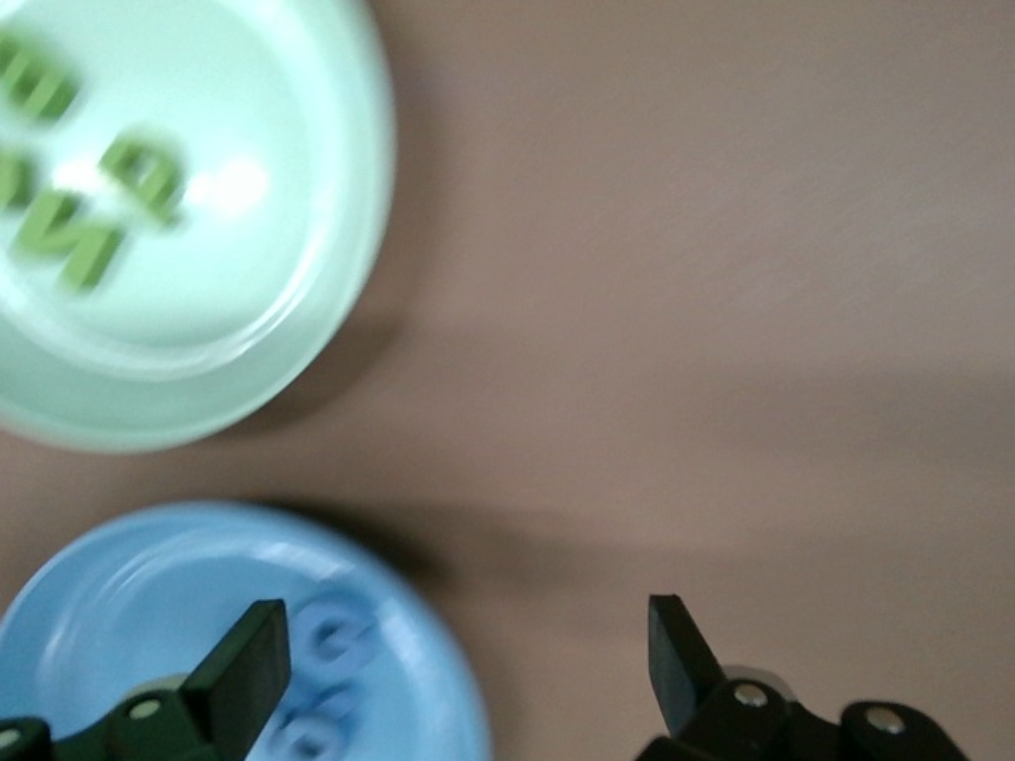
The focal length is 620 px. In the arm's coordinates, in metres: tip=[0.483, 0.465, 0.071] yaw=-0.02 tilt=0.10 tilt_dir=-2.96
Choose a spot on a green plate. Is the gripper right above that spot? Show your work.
Green plate: pixel (259, 99)
Spot straight below the gripper: (500, 510)
Gap right in the image ≈ -0.084 m
Gap up in the image ≈ 0.153 m
Image right, in the arm's axes = (cos(yaw), sin(yaw)) = (cos(-0.02), sin(-0.02)) = (1.000, -0.020)
Image up, in the arm's axes = (-sin(yaw), cos(yaw)) = (0.020, 1.000)
Move = gap right × image right + gap up × image up = -0.084 × (1.000, -0.020) + 0.153 × (0.020, 1.000) = (-0.081, 0.155) m
New position = tip + move = (0.483, 0.465) + (-0.081, 0.155) = (0.402, 0.620) m
Distance to move = √((-0.081)² + 0.155²) = 0.175 m
Lined up (within 0.02 m)? 0.175 ≥ 0.02, so no
